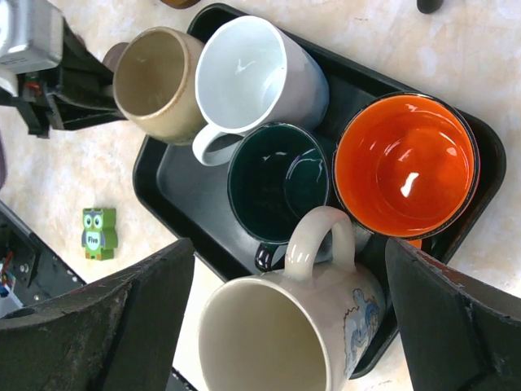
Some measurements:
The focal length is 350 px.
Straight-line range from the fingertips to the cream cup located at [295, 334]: 12.8 cm.
